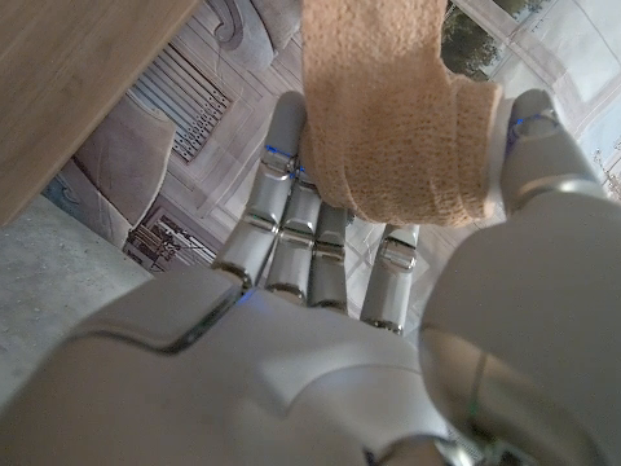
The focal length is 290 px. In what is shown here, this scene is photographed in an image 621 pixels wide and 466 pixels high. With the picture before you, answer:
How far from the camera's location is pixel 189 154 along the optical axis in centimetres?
58.8

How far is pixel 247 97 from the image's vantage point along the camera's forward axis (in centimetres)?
56.5

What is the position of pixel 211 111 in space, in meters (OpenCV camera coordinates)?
(-0.177, -0.206, 0.574)

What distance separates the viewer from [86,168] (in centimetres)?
57.4

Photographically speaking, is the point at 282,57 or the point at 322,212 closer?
the point at 322,212

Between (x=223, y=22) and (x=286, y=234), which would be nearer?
(x=286, y=234)

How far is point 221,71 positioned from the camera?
0.561 meters

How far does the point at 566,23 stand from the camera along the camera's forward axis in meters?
0.433

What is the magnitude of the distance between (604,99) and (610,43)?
81 millimetres

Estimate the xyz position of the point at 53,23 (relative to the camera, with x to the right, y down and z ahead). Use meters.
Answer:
(-0.298, -0.228, 0.398)

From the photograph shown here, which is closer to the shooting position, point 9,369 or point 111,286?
point 9,369

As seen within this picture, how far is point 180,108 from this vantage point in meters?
0.577

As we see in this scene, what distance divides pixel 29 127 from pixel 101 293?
28.3 centimetres

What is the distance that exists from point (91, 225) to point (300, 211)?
2.019 ft

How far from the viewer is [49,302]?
52.9cm

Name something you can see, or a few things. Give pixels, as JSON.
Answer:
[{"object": "wrap", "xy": [386, 118]}]

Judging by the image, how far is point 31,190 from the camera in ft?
1.843

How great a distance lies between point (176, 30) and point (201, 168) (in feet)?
0.692
